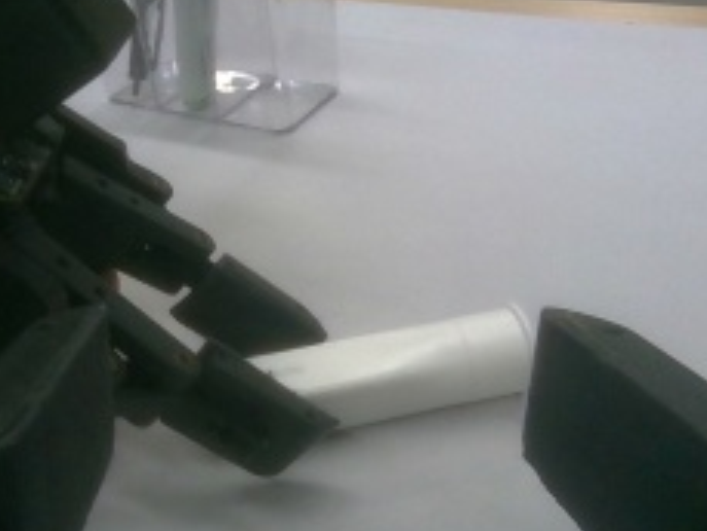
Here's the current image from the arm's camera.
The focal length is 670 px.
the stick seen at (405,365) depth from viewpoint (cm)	18.5
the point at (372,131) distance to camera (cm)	34.0
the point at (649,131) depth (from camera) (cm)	32.7
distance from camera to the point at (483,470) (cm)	18.5
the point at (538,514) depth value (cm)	17.4
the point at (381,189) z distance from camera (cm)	29.7
